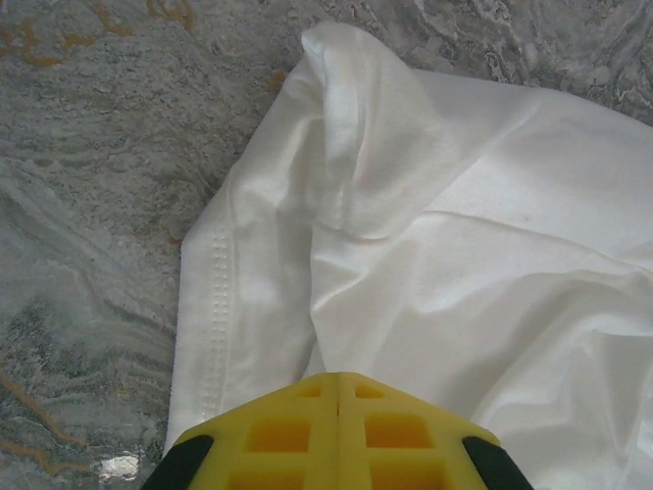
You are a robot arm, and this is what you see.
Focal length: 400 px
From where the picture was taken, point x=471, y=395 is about 16.1 centimeters away.
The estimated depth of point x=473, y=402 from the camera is 16.1 centimeters.
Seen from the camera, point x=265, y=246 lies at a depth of 14.1 centimeters.
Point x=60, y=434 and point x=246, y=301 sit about 7.3 centimeters from each other.
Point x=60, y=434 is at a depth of 13.0 centimeters.
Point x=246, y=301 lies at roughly 14.3 centimeters from the camera.
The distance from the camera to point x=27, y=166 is 11.8 centimeters.
